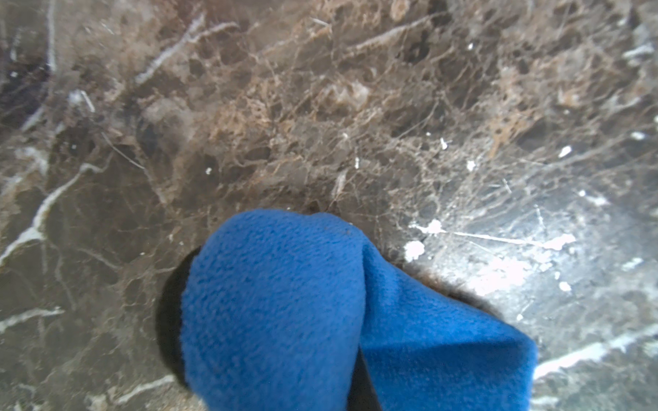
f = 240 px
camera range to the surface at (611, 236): 99mm
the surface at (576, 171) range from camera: 100mm
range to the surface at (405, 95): 107mm
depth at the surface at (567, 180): 100mm
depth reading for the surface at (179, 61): 120mm
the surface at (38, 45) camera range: 131mm
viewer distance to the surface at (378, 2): 106mm
